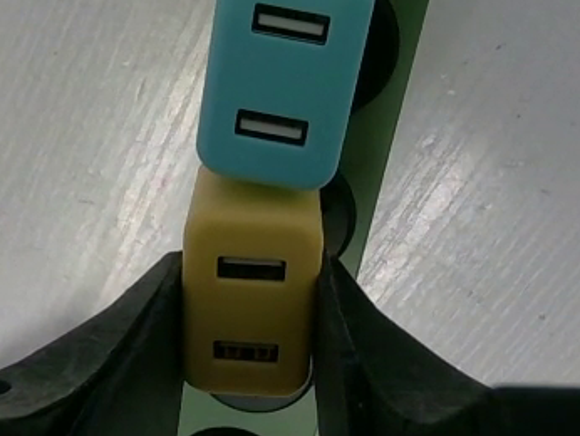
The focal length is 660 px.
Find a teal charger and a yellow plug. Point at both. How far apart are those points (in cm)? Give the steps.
Teal charger: pixel (292, 17), depth ≈ 10.9 cm
Yellow plug: pixel (252, 235), depth ≈ 12.6 cm
Difference in the image plane ≈ 3.8 cm
Depth difference = 12.6 - 10.9 = 1.7 cm
Total distance = sqrt(difference in the image plane^2 + depth difference^2) = sqrt(3.8^2 + 1.7^2) = 4.2 cm
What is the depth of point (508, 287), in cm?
20.3
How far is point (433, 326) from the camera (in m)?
0.210
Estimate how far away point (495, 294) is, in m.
0.205
